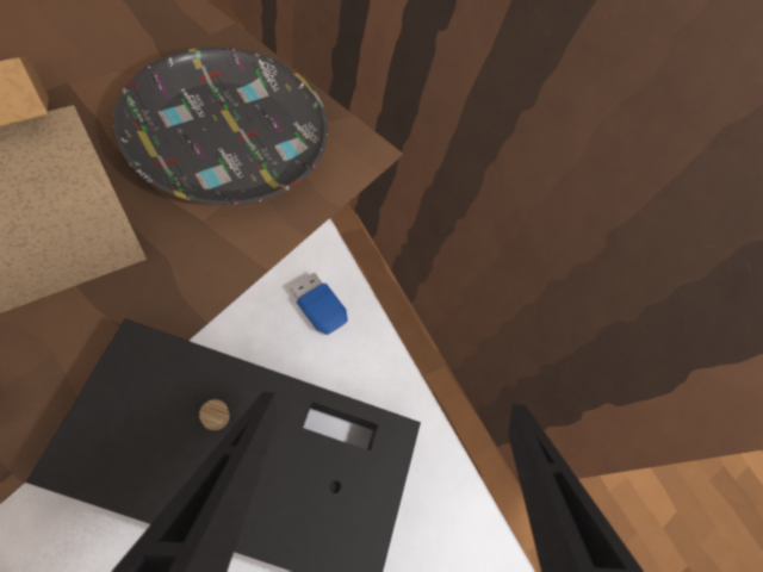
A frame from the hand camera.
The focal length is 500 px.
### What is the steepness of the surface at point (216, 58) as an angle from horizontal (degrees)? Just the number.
42

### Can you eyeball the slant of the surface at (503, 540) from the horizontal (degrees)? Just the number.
0

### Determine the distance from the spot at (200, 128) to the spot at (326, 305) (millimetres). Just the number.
156

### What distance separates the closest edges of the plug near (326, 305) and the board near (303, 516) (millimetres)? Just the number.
34

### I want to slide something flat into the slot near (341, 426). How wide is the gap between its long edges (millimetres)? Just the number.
14

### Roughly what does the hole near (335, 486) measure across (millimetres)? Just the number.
6

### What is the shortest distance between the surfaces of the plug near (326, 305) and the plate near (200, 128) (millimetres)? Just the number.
54

